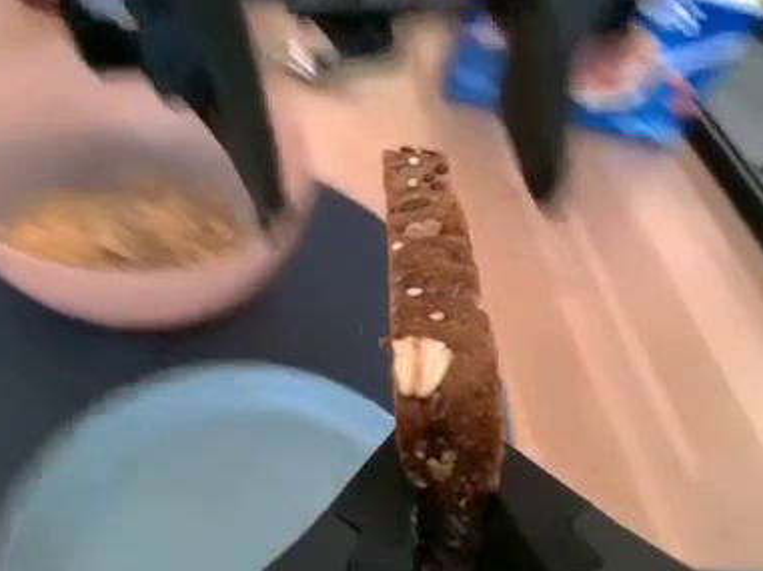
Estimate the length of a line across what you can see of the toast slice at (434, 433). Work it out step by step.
Actual span ≈ 1.4 cm
Edge pixels: (396, 436), (504, 429)
Span in the image = sqrt((504 - 396)^2 + (436 - 429)^2) = 108 px
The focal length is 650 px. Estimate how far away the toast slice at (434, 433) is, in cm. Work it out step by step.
Distance = focal length * actual span / span in the image = 650 * 1.4 / 108 = 8.4 cm
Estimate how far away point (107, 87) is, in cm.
35.8
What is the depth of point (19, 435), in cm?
27.4
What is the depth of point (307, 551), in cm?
6.5
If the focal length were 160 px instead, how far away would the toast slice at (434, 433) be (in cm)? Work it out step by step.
Distance = focal length * actual span / span in the image = 160 * 1.4 / 108 = 2.1 cm
